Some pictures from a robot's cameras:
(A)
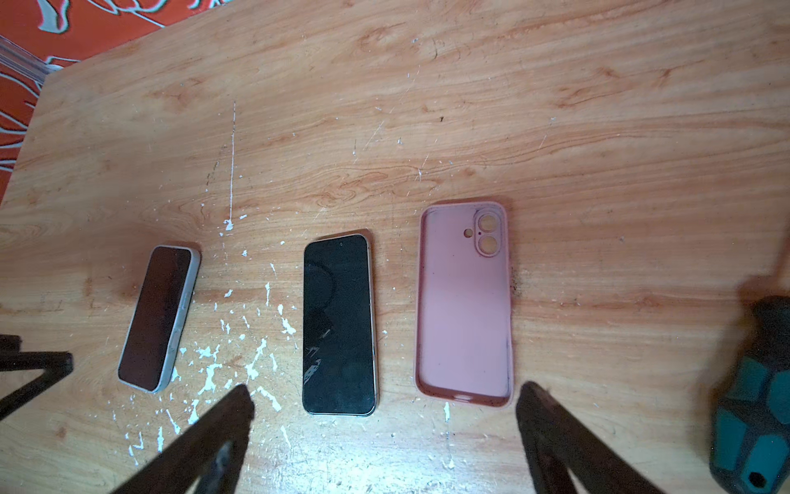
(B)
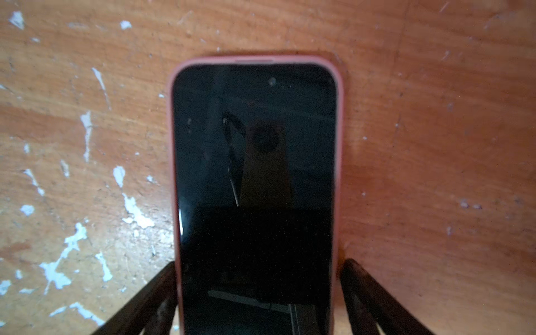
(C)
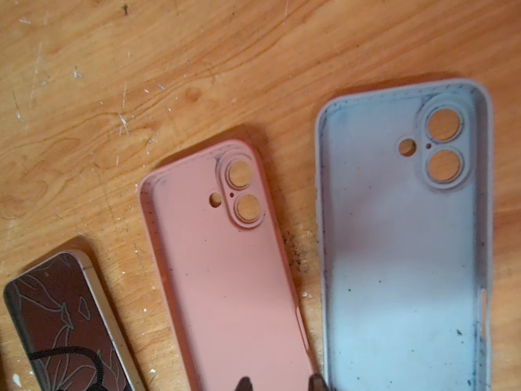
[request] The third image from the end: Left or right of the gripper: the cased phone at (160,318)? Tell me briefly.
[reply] Left for the cased phone at (160,318).
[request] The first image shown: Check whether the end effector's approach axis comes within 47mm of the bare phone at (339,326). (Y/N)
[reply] N
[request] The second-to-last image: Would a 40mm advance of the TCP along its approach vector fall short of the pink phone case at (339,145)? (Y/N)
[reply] N
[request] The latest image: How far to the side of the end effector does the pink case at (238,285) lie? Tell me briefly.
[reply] 22mm left, more or less.
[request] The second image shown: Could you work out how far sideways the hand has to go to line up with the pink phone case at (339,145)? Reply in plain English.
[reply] 36mm right to line up with the pink phone case at (339,145).
